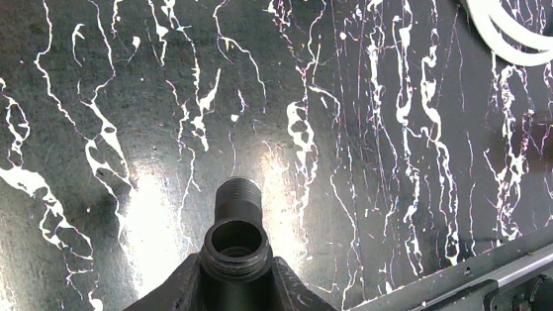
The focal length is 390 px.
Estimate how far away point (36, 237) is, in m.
0.253
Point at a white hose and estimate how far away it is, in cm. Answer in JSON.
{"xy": [487, 12], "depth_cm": 41.8}
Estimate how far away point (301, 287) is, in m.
0.107
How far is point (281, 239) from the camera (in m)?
0.337
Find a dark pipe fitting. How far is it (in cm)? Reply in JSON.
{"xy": [244, 302], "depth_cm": 12.8}
